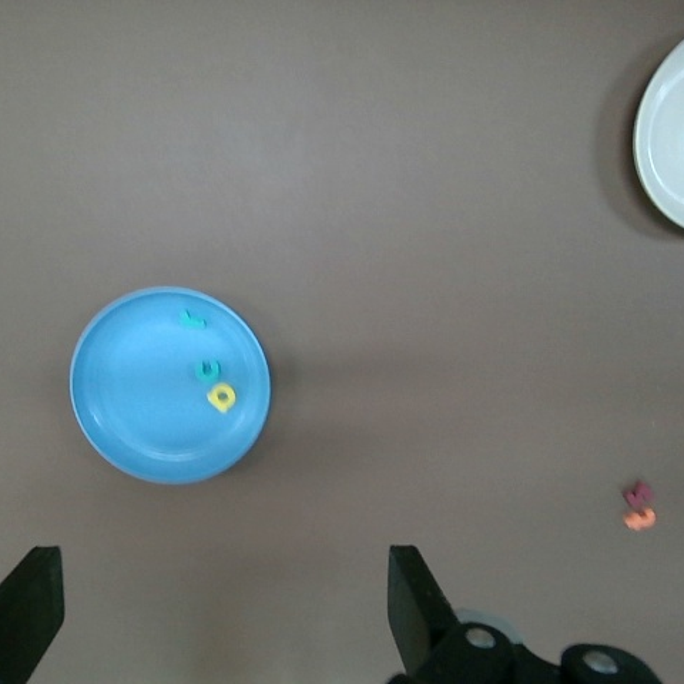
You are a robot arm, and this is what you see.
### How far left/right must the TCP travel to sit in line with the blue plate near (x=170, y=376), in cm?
left: 8.4 centimetres

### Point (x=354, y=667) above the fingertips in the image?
no

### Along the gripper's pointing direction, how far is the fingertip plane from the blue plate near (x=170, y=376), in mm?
roughly 400 millimetres

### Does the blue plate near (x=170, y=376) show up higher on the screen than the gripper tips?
yes

